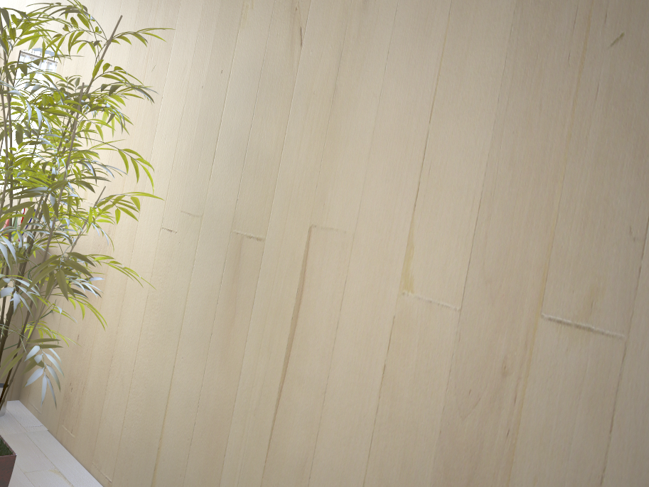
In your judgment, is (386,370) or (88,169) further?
(88,169)

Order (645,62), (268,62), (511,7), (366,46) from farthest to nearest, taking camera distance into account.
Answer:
(268,62) → (366,46) → (511,7) → (645,62)

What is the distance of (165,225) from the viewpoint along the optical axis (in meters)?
2.41

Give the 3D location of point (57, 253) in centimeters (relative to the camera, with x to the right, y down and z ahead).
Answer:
(-131, 5, 308)

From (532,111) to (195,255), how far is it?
130cm

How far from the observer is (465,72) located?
60.0 inches

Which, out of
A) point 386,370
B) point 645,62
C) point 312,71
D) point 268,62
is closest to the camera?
point 645,62

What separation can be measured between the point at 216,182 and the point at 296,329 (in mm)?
655

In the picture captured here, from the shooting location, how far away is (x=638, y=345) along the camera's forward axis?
1.21m

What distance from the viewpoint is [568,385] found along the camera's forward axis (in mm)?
1295

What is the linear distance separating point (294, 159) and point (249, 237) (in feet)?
1.00

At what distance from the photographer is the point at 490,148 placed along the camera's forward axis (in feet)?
4.78

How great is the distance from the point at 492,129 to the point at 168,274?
54.3 inches

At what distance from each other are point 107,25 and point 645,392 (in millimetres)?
2758

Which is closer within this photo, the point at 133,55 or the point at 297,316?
the point at 297,316

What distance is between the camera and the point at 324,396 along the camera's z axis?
175 cm

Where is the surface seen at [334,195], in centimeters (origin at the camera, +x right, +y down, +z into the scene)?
(3, -14, 180)

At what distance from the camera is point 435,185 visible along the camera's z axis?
5.11 ft

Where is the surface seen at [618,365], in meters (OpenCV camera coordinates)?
(0.56, 0.23, 1.23)

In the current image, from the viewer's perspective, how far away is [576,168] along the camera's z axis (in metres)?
1.31

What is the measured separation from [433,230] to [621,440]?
594mm

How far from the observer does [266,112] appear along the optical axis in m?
2.05

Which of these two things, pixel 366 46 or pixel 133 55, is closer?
pixel 366 46
